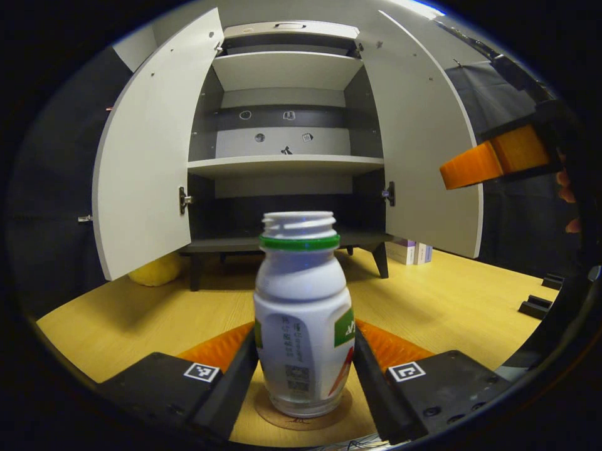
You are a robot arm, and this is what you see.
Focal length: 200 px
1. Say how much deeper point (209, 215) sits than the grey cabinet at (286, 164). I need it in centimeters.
Roughly 11.8 centimetres
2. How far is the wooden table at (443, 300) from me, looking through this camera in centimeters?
Roughly 32.4 centimetres
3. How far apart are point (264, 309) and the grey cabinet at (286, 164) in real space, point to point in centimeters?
Roughly 41.5 centimetres
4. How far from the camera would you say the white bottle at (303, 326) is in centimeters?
Roughly 8.0 centimetres
